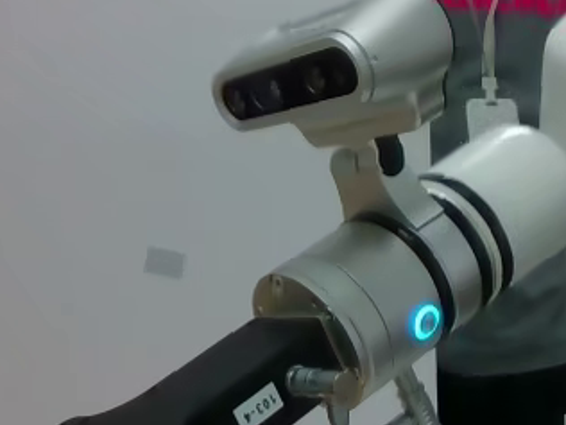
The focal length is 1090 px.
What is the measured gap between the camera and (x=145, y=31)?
82.1 cm

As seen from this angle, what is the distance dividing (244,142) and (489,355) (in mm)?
495

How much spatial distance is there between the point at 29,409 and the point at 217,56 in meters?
0.304

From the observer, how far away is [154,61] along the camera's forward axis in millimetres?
820

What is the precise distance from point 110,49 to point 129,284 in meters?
0.178

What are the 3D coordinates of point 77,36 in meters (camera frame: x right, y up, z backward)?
(-0.155, 0.133, -0.828)

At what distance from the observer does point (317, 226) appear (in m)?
0.804

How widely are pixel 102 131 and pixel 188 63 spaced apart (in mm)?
83

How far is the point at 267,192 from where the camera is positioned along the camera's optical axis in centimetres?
80.8

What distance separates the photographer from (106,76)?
0.825 metres

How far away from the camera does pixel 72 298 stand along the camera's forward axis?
2.716 ft

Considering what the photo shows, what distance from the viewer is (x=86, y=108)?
82.7 cm

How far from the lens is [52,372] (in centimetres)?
83.0

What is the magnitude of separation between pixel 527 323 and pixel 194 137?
525mm

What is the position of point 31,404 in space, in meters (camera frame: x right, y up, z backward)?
(-0.192, -0.147, -0.832)

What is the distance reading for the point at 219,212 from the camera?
0.813m

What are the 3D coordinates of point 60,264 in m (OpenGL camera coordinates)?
(-0.170, -0.040, -0.829)

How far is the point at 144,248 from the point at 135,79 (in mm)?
127
